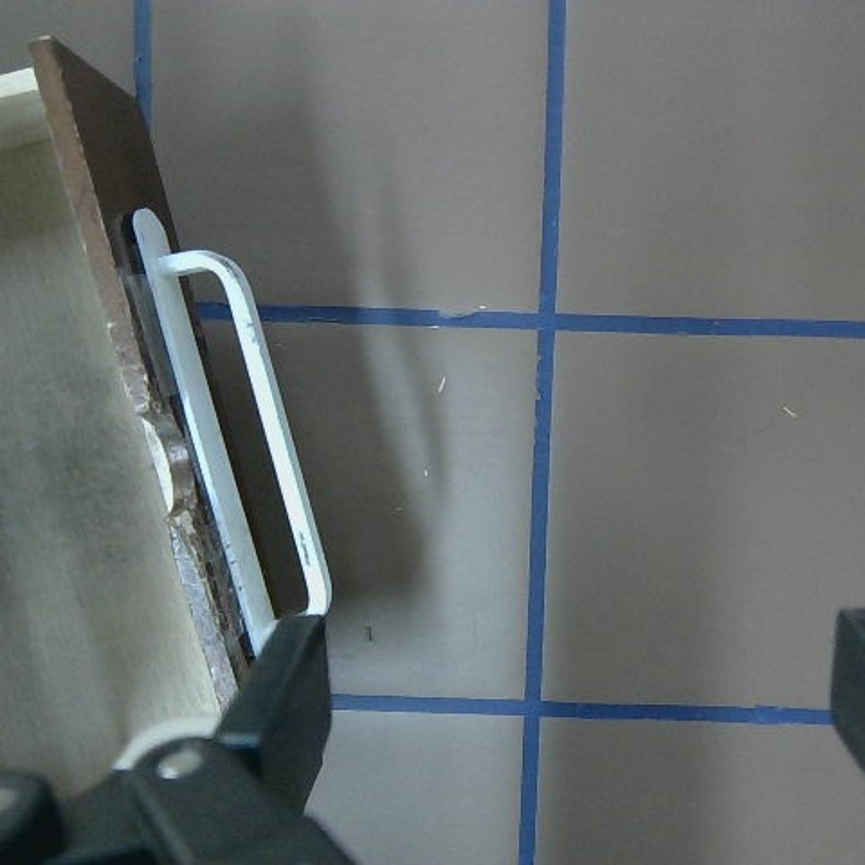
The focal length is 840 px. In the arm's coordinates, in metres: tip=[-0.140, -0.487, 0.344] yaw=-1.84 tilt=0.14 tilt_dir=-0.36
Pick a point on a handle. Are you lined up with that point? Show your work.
Handle: at (166, 265)
Where the gripper would land: (545, 457)
Error right in the picture ≈ -0.154 m
Error up in the picture ≈ 0.095 m
Picture right, in the arm's axes = (cos(yaw), sin(yaw)) = (cos(-1.84), sin(-1.84)) = (-0.266, -0.964)
Picture up, in the arm's axes = (-sin(yaw), cos(yaw)) = (0.964, -0.266)
Move = error right * picture right + error up * picture up = -0.154 * (-0.266, -0.964) + 0.095 * (0.964, -0.266) = (0.133, 0.123) m
Goal = tip + move = (-0.140, -0.487) + (0.133, 0.123) = (-0.007, -0.364) m
Distance to move = sqrt(0.133^2 + 0.123^2) = 0.181 m
Lined up (within 0.02 m)? 0.181 >= 0.02, so no
